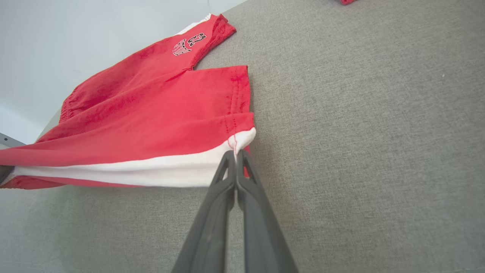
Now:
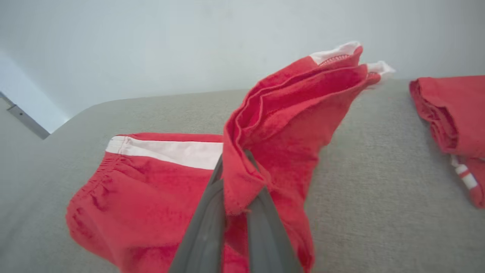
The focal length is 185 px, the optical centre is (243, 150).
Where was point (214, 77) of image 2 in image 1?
[165, 31]
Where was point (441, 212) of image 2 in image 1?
[324, 17]
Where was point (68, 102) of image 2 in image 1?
[35, 107]
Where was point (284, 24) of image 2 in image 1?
out of view
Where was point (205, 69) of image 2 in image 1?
[155, 25]
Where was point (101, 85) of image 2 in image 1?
[62, 76]
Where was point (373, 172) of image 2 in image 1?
[283, 18]
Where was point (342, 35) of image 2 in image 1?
out of view
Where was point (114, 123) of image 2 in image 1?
hidden
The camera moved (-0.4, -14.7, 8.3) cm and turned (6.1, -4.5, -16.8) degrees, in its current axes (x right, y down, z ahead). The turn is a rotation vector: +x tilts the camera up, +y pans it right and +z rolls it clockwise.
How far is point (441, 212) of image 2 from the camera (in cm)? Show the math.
Same point in image 1: (324, 17)
Lens distortion: too large to triangulate
Estimated depth: about 13.6 cm
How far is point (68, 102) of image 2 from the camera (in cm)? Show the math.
Same point in image 1: (35, 107)
Lens distortion: too large to triangulate
Estimated depth: about 84.1 cm
